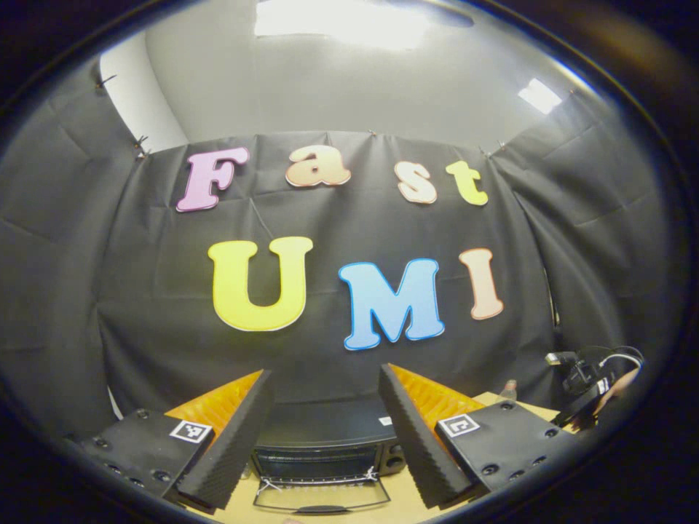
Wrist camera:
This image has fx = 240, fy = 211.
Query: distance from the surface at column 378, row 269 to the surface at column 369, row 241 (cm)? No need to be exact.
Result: Approximately 12 centimetres.
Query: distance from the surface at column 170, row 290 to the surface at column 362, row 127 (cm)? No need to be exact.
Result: Approximately 250 centimetres.
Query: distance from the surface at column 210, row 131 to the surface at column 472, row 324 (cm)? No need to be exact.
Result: Approximately 309 centimetres.
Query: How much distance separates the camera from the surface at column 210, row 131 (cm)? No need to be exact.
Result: Approximately 193 centimetres.
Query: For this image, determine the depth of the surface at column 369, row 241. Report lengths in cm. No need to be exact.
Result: Approximately 82 centimetres.
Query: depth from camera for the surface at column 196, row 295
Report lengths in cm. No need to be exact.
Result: Approximately 64 centimetres.
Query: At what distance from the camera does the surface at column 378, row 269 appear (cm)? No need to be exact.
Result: Approximately 79 centimetres.
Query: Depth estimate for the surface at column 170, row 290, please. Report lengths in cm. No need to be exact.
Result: Approximately 62 centimetres.
